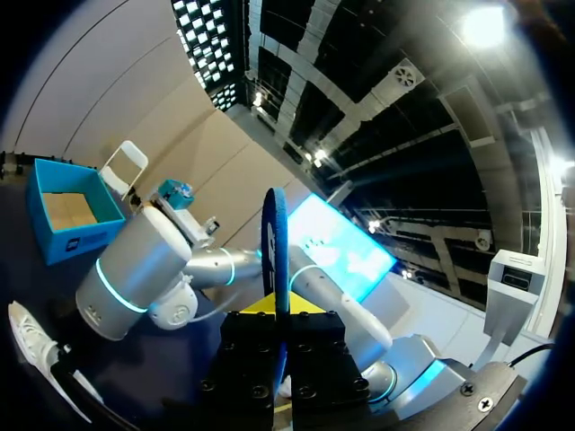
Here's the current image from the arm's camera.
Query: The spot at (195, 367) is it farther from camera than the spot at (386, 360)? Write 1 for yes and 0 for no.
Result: 1
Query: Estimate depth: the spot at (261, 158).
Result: ~2237 millimetres
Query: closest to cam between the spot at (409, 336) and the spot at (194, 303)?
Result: the spot at (194, 303)
